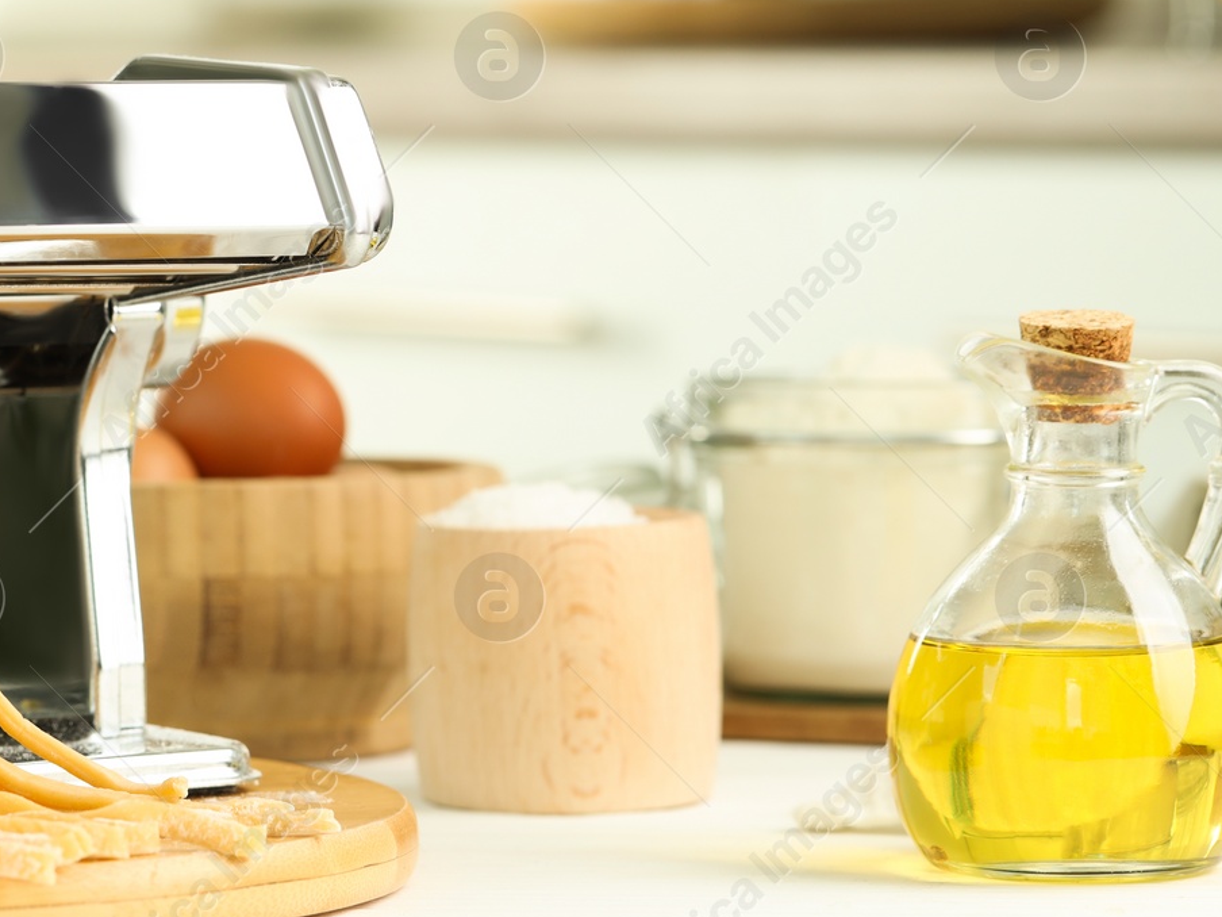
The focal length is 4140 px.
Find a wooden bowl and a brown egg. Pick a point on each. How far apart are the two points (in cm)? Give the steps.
Wooden bowl: at (289, 602), depth ≈ 120.7 cm
Brown egg: at (254, 411), depth ≈ 124.8 cm
Gap across the image ≈ 5.6 cm
Depth gap = 124.8 - 120.7 = 4.1 cm
Straight-line distance = sqrt(gap across the image^2 + depth gap^2) = sqrt(5.6^2 + 4.1^2) = 6.9 cm
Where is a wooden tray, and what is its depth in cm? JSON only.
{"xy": [803, 18], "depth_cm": 215.1}
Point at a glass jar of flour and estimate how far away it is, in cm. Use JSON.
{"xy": [836, 515], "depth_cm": 124.2}
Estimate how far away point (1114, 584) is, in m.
1.028
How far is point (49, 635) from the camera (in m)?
1.122
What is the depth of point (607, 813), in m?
1.131
